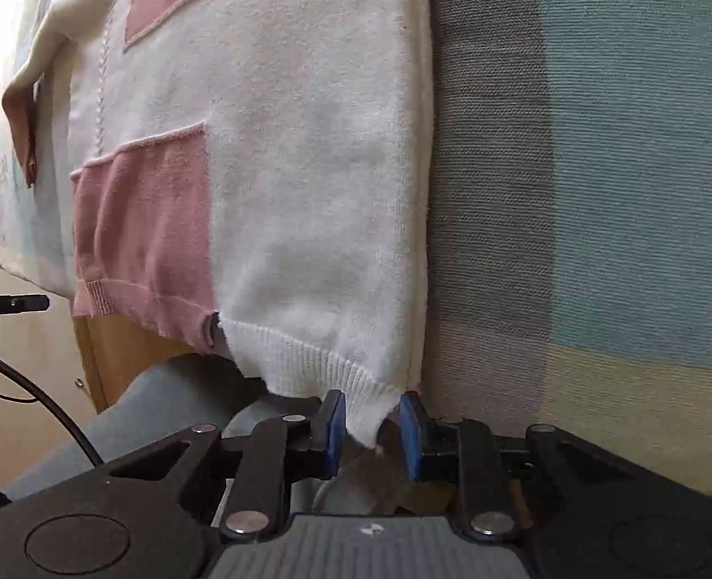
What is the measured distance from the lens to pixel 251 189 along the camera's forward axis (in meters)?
0.226

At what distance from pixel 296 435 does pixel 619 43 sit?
0.172 metres

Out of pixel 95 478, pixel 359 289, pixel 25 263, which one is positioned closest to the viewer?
pixel 95 478

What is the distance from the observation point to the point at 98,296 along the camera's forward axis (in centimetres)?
37.4

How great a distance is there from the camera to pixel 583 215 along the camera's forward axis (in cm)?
13.9

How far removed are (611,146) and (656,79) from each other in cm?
3.4

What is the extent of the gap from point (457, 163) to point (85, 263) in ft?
1.290

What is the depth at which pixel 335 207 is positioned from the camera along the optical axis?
19.5cm

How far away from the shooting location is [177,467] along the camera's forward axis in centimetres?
7.1

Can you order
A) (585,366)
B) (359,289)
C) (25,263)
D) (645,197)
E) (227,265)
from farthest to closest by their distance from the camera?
(25,263) → (227,265) → (359,289) → (585,366) → (645,197)

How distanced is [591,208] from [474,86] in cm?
6.7

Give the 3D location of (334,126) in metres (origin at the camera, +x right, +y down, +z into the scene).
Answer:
(-0.011, -0.078, 0.188)

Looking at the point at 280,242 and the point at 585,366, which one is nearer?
the point at 585,366

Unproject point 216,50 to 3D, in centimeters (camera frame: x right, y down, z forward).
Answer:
(-8.9, -15.1, 22.2)

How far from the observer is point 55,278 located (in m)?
0.490

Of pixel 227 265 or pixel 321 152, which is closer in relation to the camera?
pixel 321 152

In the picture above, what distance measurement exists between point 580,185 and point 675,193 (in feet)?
0.125

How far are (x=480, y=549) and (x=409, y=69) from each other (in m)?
0.169

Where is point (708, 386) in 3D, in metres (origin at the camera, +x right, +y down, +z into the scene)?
(0.140, 0.037, 0.118)

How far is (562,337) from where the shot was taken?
0.504 feet

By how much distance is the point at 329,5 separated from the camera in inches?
6.81

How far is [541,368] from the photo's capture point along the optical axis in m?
0.161

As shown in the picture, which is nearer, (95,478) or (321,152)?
(95,478)
